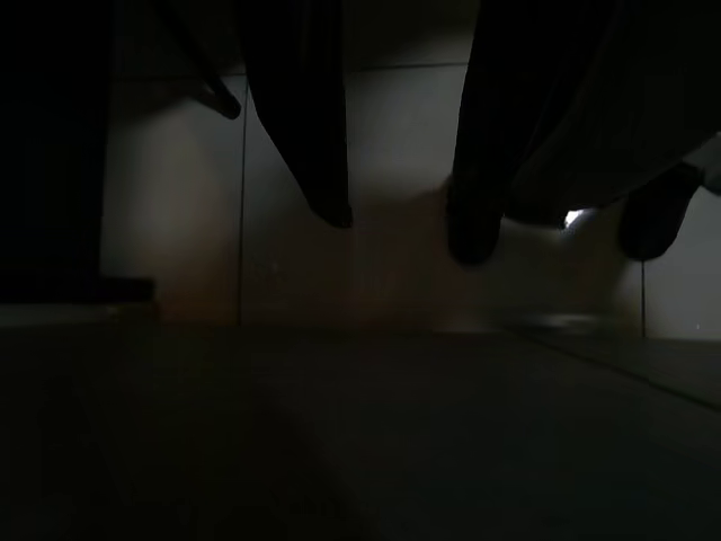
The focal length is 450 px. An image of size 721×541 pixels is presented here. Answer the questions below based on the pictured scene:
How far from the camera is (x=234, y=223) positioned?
2.189ft

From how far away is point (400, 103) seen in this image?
63.5 cm

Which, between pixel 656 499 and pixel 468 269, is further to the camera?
pixel 468 269

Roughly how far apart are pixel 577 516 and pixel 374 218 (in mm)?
565

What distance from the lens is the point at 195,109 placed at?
0.684 metres

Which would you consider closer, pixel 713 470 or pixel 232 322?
pixel 713 470

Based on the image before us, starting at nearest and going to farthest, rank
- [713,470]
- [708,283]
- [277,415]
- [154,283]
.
[713,470] → [277,415] → [708,283] → [154,283]

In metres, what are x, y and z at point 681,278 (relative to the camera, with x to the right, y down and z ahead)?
(0.427, 0.001, 0.584)

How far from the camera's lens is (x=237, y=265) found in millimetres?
666

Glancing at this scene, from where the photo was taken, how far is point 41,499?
9.7cm

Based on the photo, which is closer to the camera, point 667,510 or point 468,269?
point 667,510

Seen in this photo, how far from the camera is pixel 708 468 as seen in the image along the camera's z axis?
10.8 cm

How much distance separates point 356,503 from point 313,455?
0.022 metres

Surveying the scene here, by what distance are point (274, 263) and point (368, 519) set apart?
58.8 centimetres

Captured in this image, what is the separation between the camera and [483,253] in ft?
2.012

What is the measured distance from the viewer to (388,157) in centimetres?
63.8

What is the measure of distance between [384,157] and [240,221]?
0.234 m

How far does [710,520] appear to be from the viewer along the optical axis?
93mm

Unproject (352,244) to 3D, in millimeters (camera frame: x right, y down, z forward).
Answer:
(-11, -49, 643)

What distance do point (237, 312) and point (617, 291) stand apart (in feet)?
1.761

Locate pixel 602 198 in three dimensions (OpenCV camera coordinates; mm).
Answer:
(133, -43, 242)

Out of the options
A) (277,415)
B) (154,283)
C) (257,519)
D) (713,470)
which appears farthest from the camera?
(154,283)

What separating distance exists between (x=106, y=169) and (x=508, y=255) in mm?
635
